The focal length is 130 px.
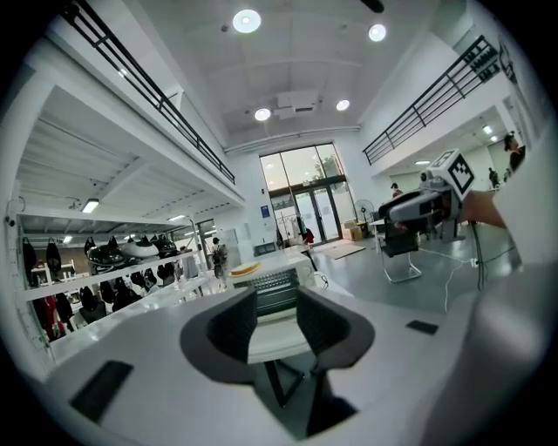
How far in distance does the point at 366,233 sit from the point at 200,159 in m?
5.64

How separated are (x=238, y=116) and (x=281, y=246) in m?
5.16

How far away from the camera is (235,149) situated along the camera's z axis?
4.76m

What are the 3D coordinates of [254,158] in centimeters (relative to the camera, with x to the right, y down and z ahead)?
(-94.8, -264.7, 510.4)

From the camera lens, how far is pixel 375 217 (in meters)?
4.33

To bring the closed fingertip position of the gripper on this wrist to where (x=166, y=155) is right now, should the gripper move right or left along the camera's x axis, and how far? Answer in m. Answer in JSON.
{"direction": "left", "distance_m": 1.361}

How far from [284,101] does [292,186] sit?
3.22m

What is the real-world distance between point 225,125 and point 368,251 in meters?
6.50

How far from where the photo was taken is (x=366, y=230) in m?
4.53

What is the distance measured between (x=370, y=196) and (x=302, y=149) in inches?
143.66

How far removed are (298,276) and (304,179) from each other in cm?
526.4

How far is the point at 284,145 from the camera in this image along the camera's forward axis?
504.5cm

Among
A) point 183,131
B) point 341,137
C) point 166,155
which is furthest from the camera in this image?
point 341,137

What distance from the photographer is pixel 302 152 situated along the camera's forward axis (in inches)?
211.61

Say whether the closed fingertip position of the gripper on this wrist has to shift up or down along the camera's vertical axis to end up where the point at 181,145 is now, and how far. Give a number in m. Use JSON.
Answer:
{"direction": "up", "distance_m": 1.151}

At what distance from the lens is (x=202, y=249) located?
16.683 feet

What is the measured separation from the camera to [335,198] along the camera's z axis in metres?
5.31

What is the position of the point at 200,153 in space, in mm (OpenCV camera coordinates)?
(-1357, -1233, 2002)

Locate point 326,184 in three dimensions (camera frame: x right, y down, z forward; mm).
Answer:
(2119, -1644, 5311)

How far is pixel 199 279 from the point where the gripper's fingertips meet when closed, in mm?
2082

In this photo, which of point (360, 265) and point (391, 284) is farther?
point (360, 265)

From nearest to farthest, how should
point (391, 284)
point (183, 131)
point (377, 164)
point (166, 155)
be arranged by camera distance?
point (166, 155)
point (391, 284)
point (183, 131)
point (377, 164)

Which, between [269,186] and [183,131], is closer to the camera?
[183,131]

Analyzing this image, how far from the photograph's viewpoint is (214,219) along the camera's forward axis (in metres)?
4.93

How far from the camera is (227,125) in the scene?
4.36 metres

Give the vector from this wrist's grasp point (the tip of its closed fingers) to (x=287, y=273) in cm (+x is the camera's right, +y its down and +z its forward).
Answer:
(6.0, 28.3, 72.6)
